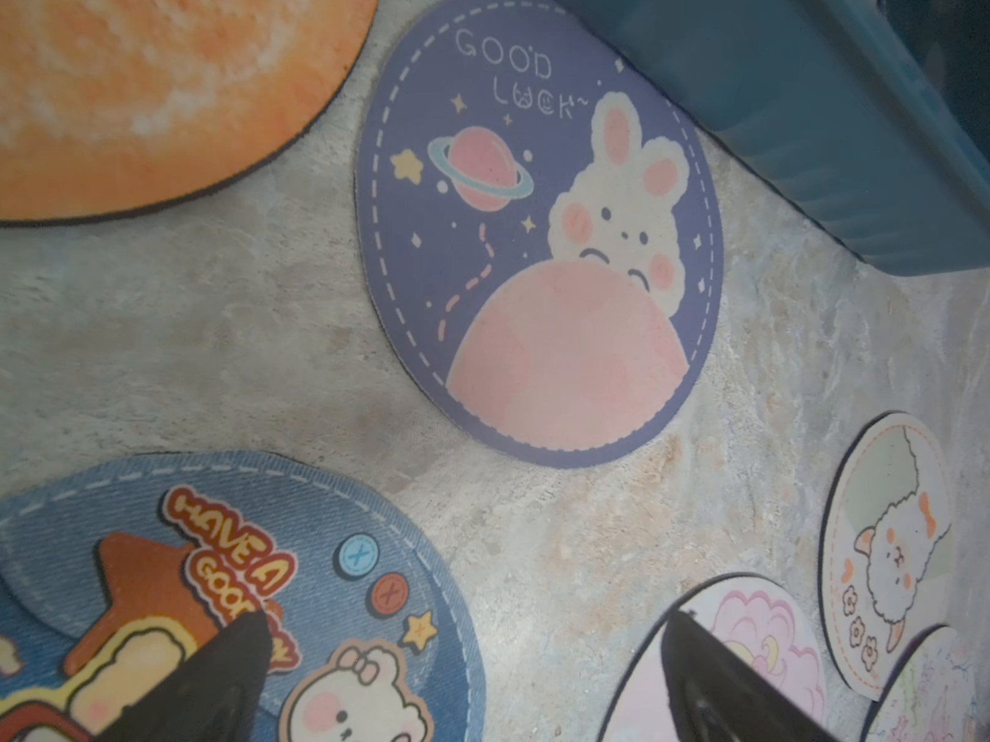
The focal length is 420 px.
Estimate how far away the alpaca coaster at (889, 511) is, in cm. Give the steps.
True size ≈ 17.3 cm
Opposite edges: (884, 688), (890, 413)
Apparent size = sqrt((890 - 884)^2 + (688 - 413)^2) = 275 px
Distance from the camera = focal length * true size / apparent size = 420 * 17.3 / 275 = 26.4 cm
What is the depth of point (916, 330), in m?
0.29
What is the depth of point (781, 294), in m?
0.23
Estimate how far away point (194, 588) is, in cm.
11.7
